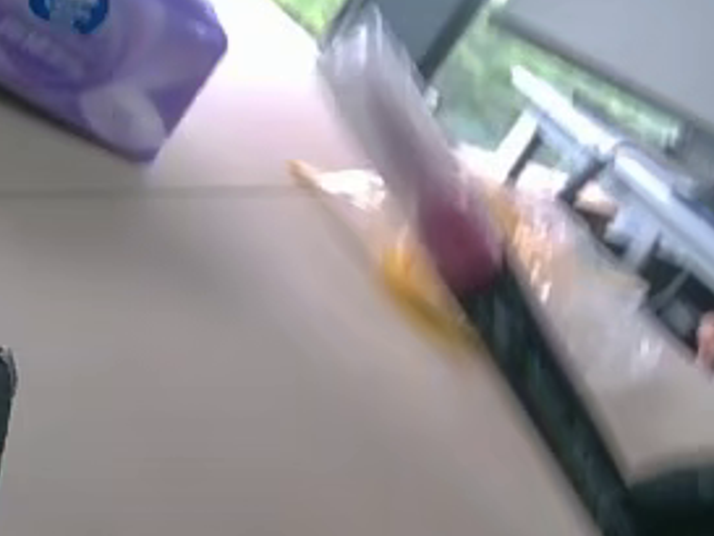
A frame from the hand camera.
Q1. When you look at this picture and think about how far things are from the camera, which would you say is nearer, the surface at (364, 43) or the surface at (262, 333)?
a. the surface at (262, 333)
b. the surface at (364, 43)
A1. b. the surface at (364, 43)

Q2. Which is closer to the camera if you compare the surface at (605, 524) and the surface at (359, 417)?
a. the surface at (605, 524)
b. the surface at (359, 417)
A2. a. the surface at (605, 524)

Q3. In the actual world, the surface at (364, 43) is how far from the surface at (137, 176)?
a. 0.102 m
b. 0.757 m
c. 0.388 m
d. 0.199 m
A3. d. 0.199 m

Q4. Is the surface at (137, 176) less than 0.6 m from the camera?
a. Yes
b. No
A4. a. Yes

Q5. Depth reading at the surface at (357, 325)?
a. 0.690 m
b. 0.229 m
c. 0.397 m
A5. c. 0.397 m

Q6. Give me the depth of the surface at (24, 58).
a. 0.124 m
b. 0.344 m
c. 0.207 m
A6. b. 0.344 m

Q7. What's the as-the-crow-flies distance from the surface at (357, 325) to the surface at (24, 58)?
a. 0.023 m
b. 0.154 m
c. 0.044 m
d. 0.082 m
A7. b. 0.154 m

